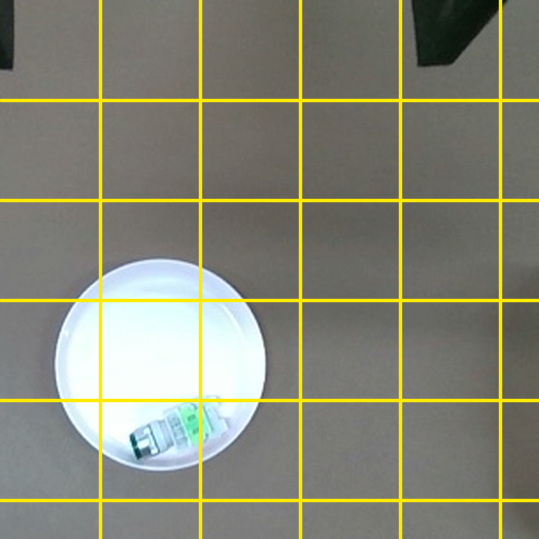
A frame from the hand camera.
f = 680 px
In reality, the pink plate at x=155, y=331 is 18.6 cm wide.
